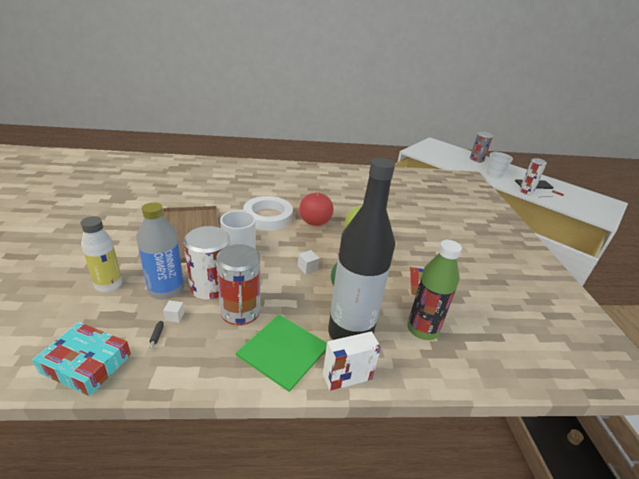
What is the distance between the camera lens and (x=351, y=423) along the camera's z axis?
1515mm

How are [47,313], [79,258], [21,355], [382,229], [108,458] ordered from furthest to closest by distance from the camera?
1. [108,458]
2. [79,258]
3. [47,313]
4. [21,355]
5. [382,229]

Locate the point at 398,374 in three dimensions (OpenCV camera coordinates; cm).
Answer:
(11.8, 20.2, 59.9)

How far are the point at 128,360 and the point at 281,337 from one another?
223 mm

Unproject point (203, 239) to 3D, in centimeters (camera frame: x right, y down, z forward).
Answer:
(-19.0, -0.1, 65.0)

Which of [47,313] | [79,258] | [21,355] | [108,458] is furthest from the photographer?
[108,458]

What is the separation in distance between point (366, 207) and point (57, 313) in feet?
1.704

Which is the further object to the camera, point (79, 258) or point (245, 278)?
point (79, 258)

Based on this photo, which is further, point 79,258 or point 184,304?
point 79,258

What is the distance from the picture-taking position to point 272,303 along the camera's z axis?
27.46 inches

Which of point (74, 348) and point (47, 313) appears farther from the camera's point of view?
point (47, 313)

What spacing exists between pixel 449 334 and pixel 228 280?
378 mm

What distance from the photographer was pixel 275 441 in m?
1.434

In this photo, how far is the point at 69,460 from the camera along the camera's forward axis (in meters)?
1.321

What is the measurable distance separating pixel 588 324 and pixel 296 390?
1.804ft

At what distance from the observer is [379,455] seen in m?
1.425

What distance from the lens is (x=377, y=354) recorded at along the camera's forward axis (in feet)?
1.810

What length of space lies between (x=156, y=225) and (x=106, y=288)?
168mm

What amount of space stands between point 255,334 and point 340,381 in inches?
6.09

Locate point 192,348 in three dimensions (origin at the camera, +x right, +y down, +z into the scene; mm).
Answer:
(-192, 165, 604)

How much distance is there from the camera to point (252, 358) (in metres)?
0.591

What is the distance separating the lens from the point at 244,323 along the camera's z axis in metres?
0.644

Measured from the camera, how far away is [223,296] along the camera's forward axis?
61.8 cm
